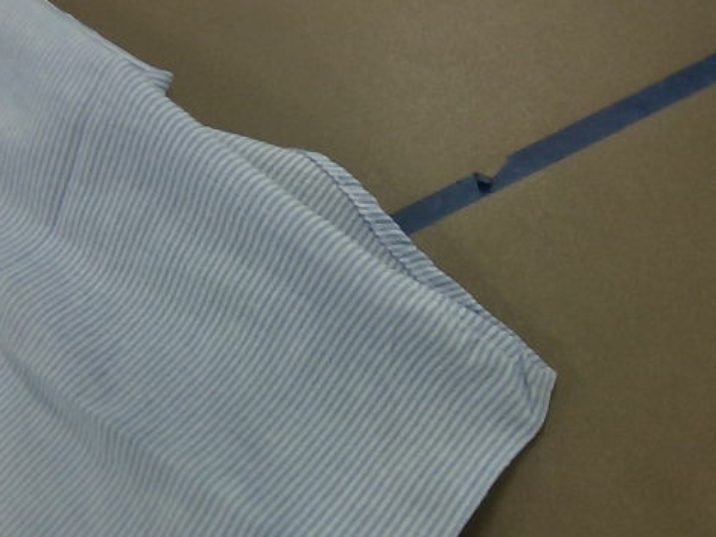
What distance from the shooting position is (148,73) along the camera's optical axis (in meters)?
0.264

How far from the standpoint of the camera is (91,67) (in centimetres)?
22.6

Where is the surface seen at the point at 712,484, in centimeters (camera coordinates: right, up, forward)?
(9.2, -5.6, 18.0)

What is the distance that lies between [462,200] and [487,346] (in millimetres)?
55

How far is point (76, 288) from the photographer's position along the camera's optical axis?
0.749ft

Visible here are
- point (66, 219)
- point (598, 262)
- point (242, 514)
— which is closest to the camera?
point (242, 514)

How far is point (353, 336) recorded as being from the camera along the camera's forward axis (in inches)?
7.90

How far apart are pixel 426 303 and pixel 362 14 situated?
0.130 m

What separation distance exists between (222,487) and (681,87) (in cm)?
19.0

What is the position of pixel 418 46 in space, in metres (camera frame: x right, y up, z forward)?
(0.022, 0.081, 0.259)

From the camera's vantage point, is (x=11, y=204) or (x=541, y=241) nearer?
(x=541, y=241)

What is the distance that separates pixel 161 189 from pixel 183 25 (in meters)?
0.103

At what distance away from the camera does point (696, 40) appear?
0.237 m

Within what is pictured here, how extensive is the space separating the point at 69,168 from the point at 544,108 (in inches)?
6.24

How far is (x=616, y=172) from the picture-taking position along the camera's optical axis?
0.222 metres

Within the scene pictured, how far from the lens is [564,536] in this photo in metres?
0.182

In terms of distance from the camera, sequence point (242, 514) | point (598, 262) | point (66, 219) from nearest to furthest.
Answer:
point (242, 514), point (598, 262), point (66, 219)

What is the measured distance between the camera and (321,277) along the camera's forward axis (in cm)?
20.4

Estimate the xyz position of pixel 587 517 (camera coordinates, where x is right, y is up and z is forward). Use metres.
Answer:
(0.060, -0.065, 0.182)

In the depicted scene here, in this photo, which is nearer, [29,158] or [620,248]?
[620,248]

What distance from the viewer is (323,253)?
20.4 cm

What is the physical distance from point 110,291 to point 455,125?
0.127 meters
